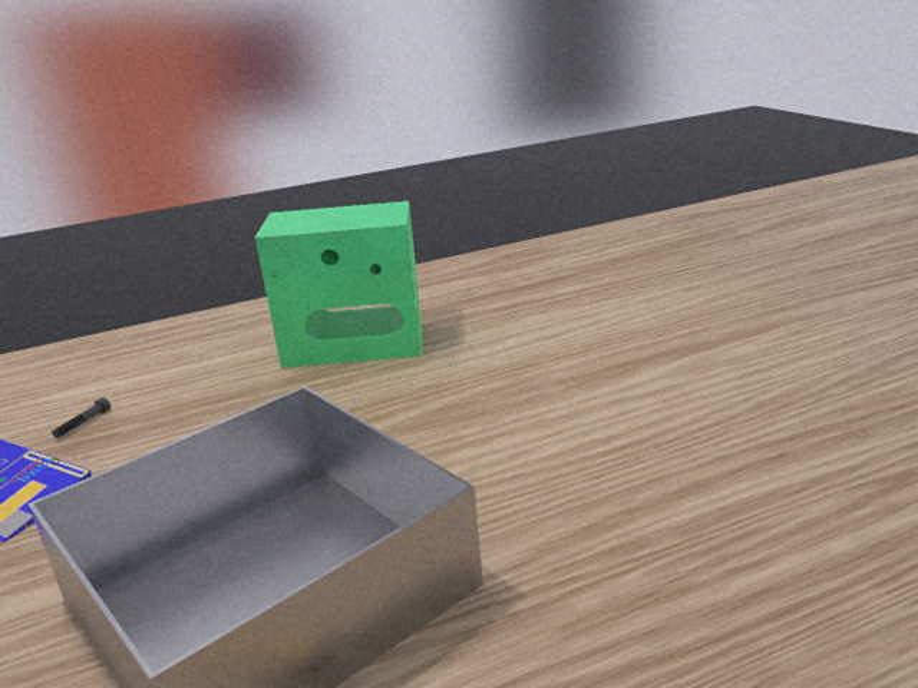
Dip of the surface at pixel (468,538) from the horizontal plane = 90 deg
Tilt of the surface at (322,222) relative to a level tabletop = 0 deg
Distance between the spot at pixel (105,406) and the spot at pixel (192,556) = 232 millimetres
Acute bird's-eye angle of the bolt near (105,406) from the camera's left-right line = 64 deg
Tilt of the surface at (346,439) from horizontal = 90 deg
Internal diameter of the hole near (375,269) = 10 millimetres
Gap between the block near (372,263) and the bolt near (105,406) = 142 millimetres
